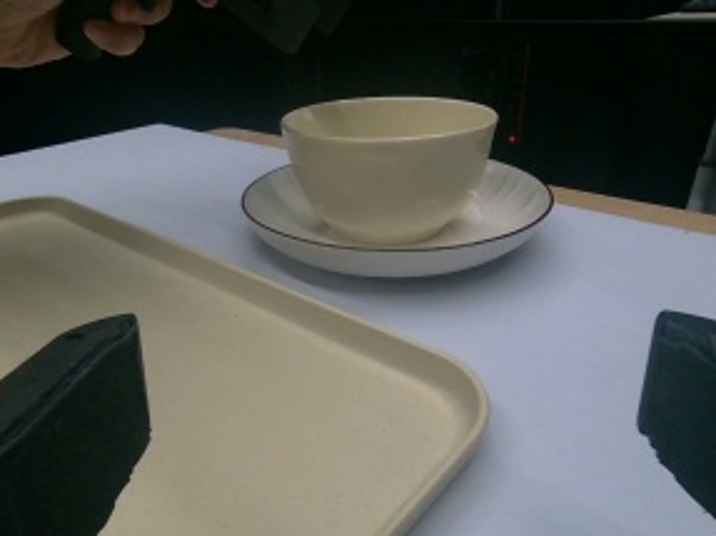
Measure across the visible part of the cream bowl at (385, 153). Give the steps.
Actual size: about 10.1 cm
Edge pixels: (293, 170), (482, 170)
Apparent size = 482 - 293 = 189 px
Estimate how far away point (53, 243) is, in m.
0.341
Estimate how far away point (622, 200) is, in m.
0.450
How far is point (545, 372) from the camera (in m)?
0.216
